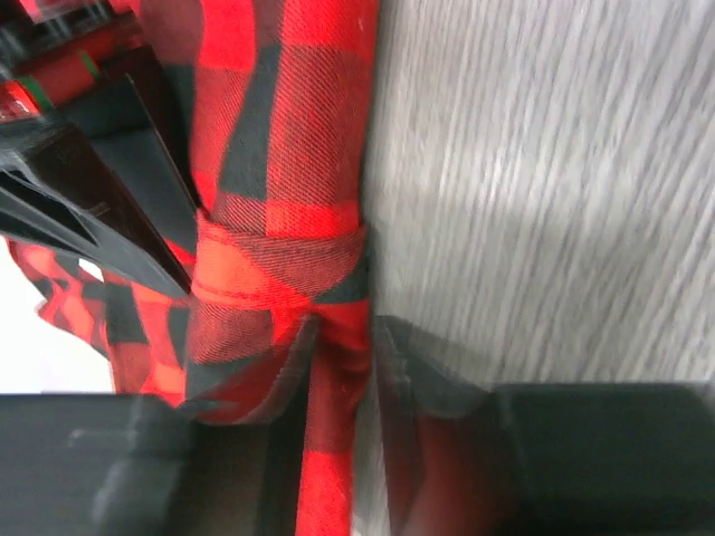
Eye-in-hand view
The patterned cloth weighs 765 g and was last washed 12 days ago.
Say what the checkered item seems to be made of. It seems to be made of woven fabric.
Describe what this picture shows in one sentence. A close-up from a gripper camera shows checkered cloth lying on a grey, streaked surface, with dark gripper fingers at the bottom and another black mechanical part at the upper left.
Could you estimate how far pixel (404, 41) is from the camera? Its depth is about 12.5 centimetres.
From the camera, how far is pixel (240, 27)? Around 12.7 centimetres.
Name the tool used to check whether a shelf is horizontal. A spirit level.
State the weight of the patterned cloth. The patterned cloth weighs 765 g.
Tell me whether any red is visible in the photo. Yes, there is red.
